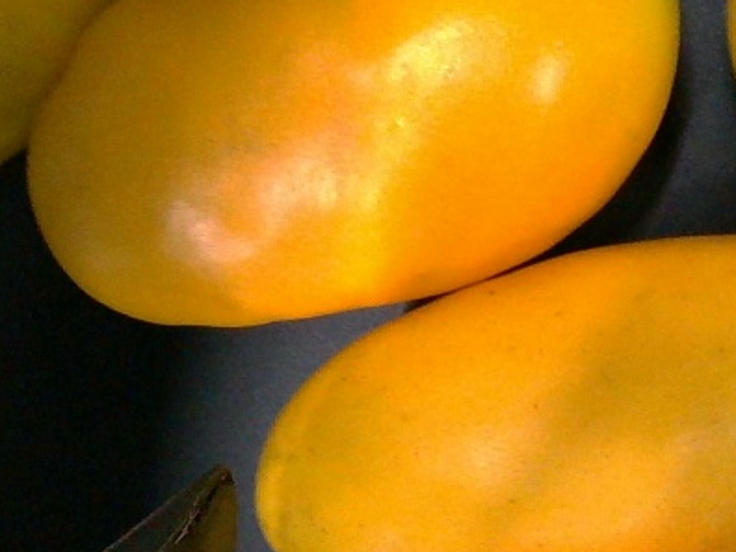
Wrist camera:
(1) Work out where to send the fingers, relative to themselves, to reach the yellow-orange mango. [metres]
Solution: right: 0.01 m, up: 0.01 m, forward: 0.00 m
